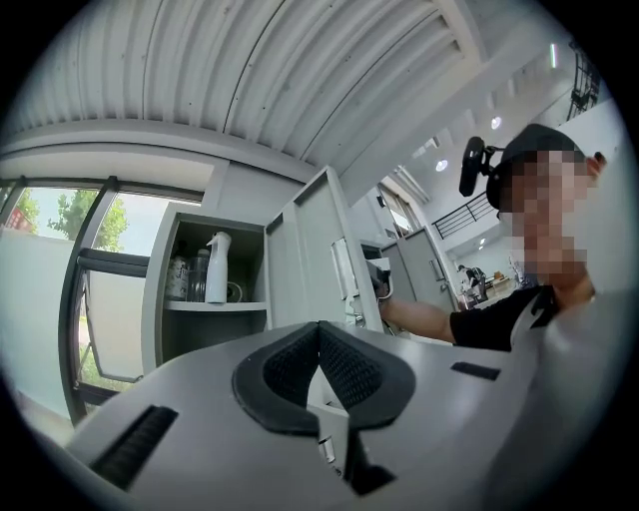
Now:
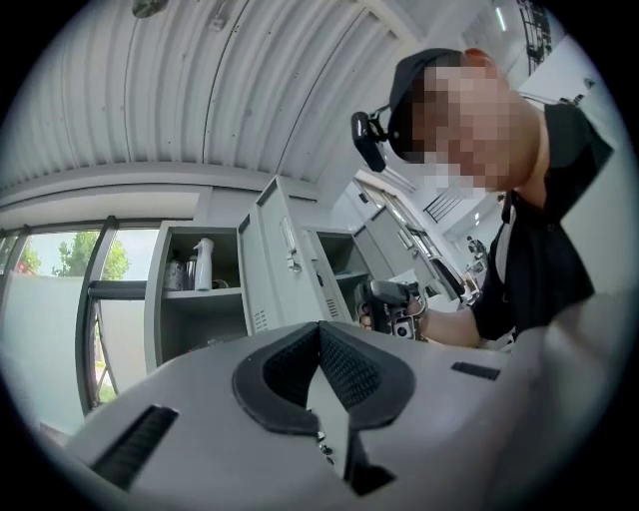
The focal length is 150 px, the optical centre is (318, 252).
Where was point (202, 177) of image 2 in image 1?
[220, 148]
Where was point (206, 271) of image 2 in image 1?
[220, 278]
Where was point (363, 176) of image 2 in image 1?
[385, 179]
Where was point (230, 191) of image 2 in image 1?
[248, 169]
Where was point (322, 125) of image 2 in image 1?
[362, 118]
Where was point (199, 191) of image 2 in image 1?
[214, 163]
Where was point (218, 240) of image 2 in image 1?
[236, 233]
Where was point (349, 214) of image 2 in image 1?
[367, 218]
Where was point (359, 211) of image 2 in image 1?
[376, 216]
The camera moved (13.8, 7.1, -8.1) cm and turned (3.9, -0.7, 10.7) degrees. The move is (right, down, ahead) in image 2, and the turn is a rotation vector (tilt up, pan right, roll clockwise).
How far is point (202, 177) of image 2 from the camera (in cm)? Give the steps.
In image 1: (220, 148)
Lens distortion: too large to triangulate
Estimated depth ~ 101.6 cm
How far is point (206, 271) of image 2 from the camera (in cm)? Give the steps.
In image 1: (220, 278)
Lens distortion: too large to triangulate
Estimated depth ~ 41.7 cm
